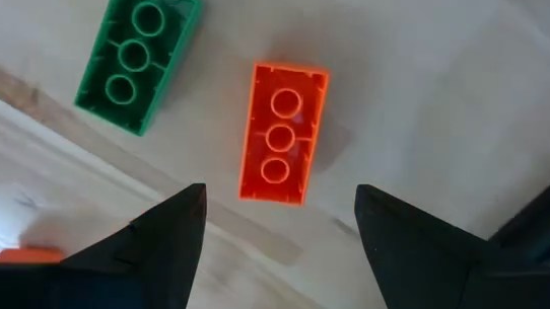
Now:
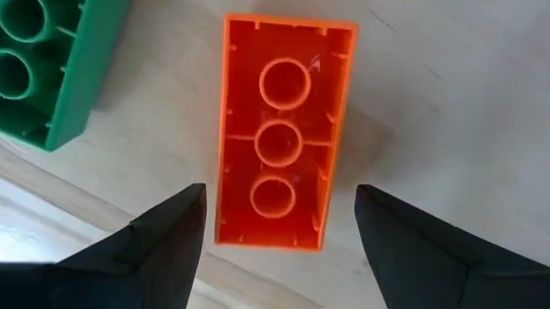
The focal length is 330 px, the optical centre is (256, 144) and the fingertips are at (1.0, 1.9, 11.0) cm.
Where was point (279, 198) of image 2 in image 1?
[279, 171]
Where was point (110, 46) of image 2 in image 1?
[176, 70]
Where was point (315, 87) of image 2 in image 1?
[303, 106]
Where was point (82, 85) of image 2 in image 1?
[162, 96]
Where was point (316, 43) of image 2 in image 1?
[305, 80]
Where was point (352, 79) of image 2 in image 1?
[326, 101]
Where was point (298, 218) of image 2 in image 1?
[290, 184]
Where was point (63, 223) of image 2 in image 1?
[134, 188]
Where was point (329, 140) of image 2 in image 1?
[310, 137]
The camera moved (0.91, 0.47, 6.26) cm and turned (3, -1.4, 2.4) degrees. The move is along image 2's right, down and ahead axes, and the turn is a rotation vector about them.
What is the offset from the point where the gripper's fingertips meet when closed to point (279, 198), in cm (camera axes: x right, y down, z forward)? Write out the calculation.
Match in image 1: (279, 171)
Lens distortion: small, but the shift is too small to rely on once the turn is undone
Estimated depth ≈ 10.1 cm
Right of the camera = (x − centre x) × depth / focal length = (279 − 256) × 10.1 / 330 = 0.7 cm
Down from the camera = (y − centre y) × depth / focal length = (198 − 144) × 10.1 / 330 = 1.7 cm
From the fingertips = (right, down, depth) − fingertips = (0.7, 1.7, 10.1) − (1.0, 1.9, 11.0) = (-0.3, -0.2, -0.9) cm
Between the fingers? yes
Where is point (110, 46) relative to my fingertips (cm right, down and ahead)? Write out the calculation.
Match in image 1: (176, 70)
Lens distortion: small
With the camera's turn undone = (176, 70) rotated by (-3, 1.4, -2.4) degrees = (183, 91)
Disparity in x = 183 − 110 = 73 px
Pixels from centre = 183 − 256 = -73 px
Depth = (focal length × move right − pixels from centre × move ahead) / disparity = (330 × 0.91 − (-73) × 6.26) / 73 = (300.3 − (-456.98)) / 73 = 757.28 / 73 = 10.4 cm
Right of the camera = (x − centre x) × depth / focal length = (110 − 256) × 10.4 / 330 = -4.6 cm
Down from the camera = (y − centre y) × depth / focal length = (46 − 144) × 10.4 / 330 = -3.1 cm
From the fingertips = (right, down, depth) − fingertips = (-4.6, -3.1, 10.4) − (1.0, 1.9, 11.0) = (-5.6, -5.0, -0.6) cm
Between the fingers? no
